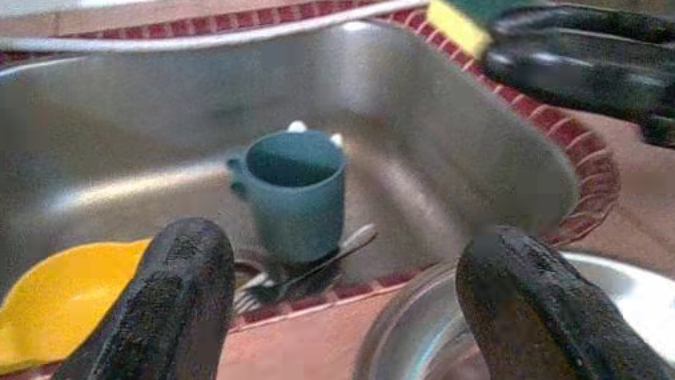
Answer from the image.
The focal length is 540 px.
Prompt: Could you tell me the width of the teal cup, in inches? Just the number.
Response: 3.2

Prompt: Tell me how far into the scene the yellow bowl sits, measured from the camera. [inches] Just the number.
Response: 14.4

